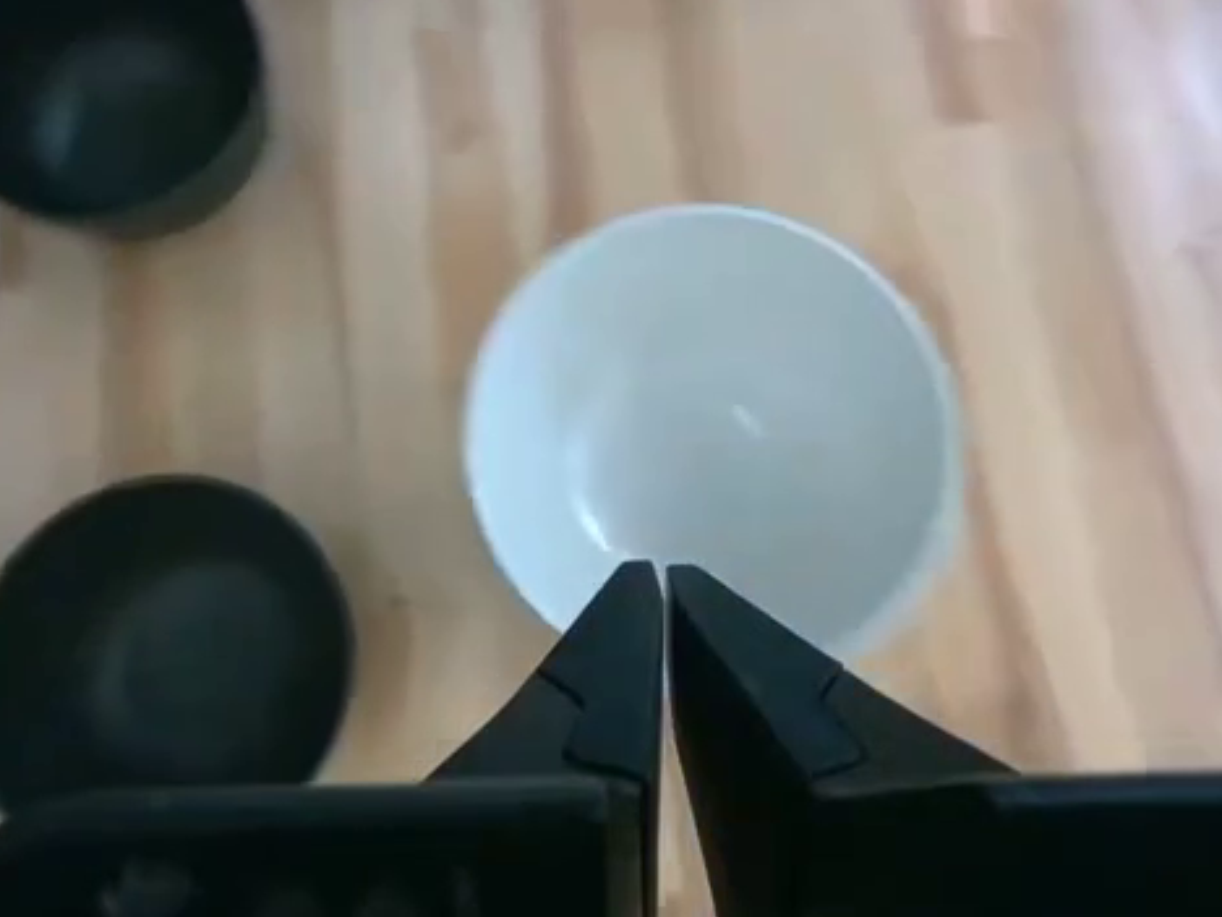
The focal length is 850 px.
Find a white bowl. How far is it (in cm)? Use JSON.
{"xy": [711, 414], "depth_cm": 35.7}
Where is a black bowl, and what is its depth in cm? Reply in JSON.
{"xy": [165, 636], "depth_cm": 37.6}
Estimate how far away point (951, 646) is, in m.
0.41
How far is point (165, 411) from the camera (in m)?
0.42
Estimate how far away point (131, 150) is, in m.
0.42
